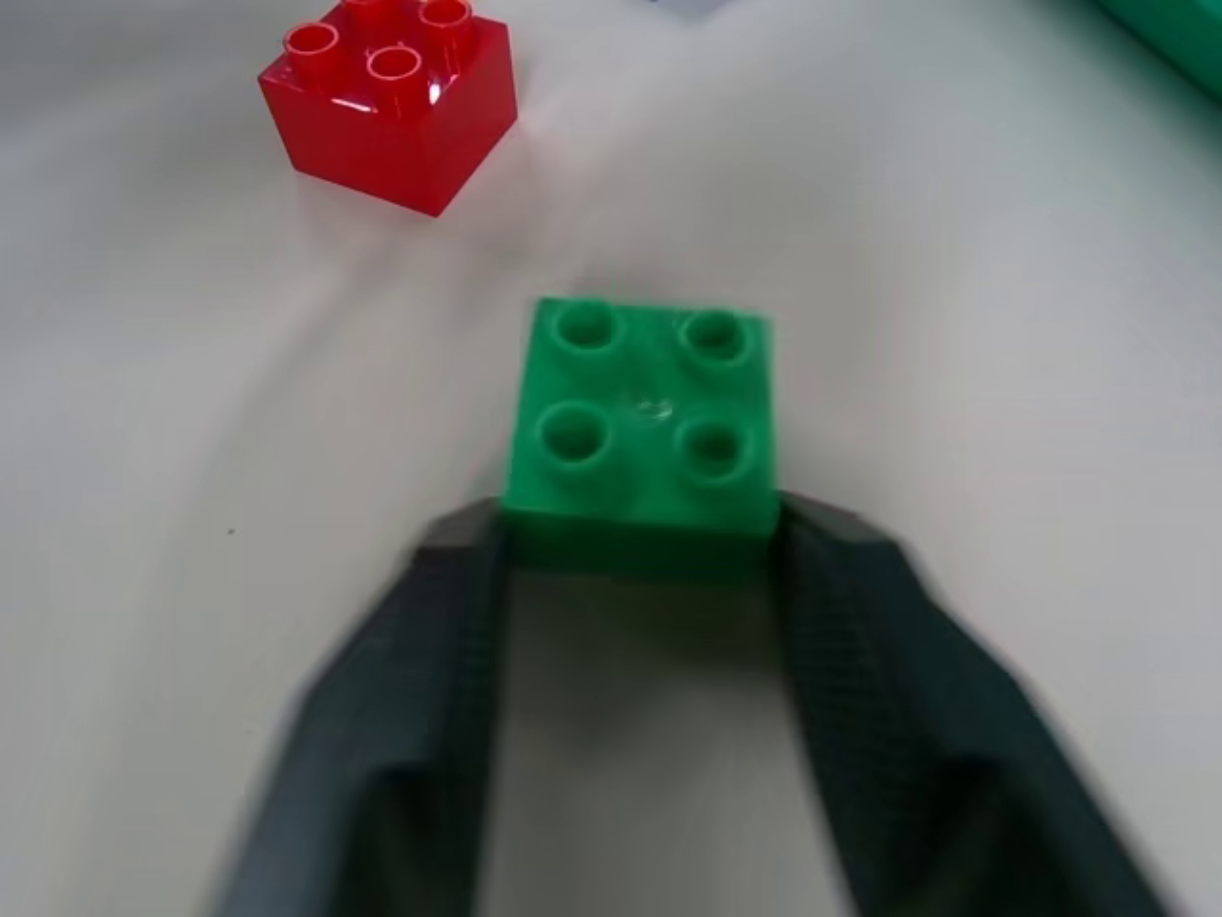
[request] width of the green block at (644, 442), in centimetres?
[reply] 3.0 centimetres.
